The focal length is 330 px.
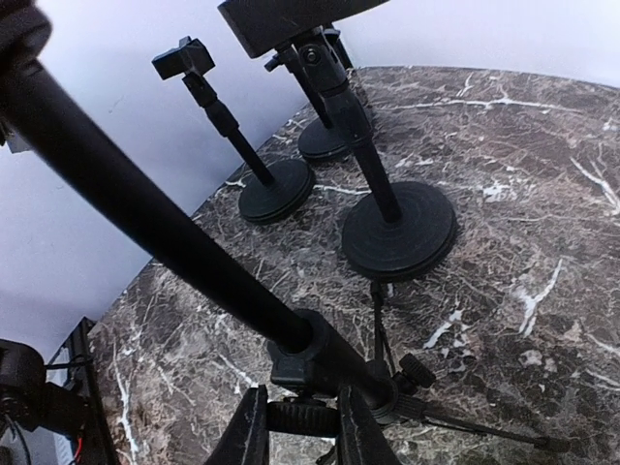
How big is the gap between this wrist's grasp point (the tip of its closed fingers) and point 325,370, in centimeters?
1.3

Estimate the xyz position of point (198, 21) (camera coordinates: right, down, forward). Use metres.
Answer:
(-0.173, -0.355, 0.462)

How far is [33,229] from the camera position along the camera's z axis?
1.328 feet

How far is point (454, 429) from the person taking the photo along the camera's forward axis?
6.80 inches

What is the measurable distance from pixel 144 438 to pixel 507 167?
463 mm

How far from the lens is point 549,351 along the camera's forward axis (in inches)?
6.70

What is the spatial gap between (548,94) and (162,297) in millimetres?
570

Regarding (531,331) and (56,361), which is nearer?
(531,331)

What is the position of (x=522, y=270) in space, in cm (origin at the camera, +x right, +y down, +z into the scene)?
(17.1, 2.9, 21.6)

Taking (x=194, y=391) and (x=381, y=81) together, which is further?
(x=381, y=81)

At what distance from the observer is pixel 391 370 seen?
22.1cm

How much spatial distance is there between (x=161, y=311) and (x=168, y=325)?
0.033 meters

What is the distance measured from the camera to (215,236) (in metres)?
0.445

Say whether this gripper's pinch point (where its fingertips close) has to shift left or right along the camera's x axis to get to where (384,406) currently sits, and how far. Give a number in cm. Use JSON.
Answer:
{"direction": "right", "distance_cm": 3.8}

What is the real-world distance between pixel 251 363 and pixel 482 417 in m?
0.199

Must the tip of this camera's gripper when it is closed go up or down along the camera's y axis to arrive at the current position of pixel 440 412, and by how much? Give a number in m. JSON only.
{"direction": "down", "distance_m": 0.067}

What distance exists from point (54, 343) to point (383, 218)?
594 mm

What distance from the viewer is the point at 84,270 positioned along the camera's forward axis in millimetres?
476

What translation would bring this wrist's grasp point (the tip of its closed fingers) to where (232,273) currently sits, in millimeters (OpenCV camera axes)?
(-15, -43, -24)

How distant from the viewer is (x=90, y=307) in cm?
49.9

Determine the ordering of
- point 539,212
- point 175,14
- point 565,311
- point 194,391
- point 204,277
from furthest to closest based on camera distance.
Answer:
point 175,14, point 194,391, point 539,212, point 565,311, point 204,277

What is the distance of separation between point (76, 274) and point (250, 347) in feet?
1.227

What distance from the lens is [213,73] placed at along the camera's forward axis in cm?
50.9

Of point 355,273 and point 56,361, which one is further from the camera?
point 56,361

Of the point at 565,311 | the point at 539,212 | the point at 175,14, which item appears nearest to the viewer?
the point at 565,311

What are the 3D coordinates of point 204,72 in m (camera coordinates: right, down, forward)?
(-0.091, -0.152, 0.280)

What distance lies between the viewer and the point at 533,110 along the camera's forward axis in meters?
0.308
